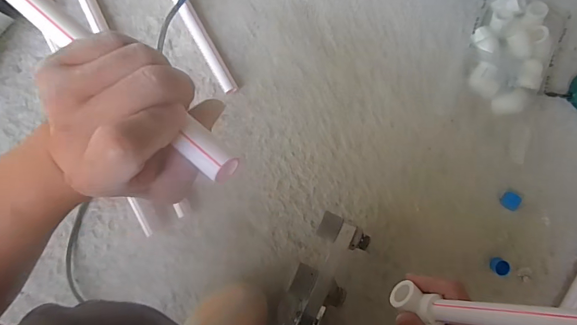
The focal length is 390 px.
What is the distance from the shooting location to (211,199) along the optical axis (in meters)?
0.588

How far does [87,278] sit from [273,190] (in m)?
0.290

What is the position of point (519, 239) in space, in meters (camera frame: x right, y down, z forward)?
(0.345, 0.115, 0.543)

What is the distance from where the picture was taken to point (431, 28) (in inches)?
22.13

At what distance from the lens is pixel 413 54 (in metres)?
0.564

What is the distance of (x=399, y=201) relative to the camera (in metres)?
0.562

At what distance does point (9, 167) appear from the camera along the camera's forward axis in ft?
0.945

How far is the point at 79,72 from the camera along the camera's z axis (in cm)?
22.2

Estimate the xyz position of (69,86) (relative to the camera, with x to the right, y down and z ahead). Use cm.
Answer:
(-11.3, -4.0, 22.2)

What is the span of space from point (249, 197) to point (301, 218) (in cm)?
8.0

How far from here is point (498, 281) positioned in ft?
1.759

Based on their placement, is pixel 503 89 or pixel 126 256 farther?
pixel 126 256

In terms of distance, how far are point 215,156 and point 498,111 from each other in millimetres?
467

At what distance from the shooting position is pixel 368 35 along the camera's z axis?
0.565m

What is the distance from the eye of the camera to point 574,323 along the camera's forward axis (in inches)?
10.14

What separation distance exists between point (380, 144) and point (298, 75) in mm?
156

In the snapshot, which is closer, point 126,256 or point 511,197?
point 511,197

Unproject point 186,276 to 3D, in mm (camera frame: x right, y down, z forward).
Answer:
(-146, 167, 595)

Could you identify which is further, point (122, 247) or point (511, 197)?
point (122, 247)

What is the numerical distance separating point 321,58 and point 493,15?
0.840 feet

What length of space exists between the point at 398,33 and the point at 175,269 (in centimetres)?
47.7
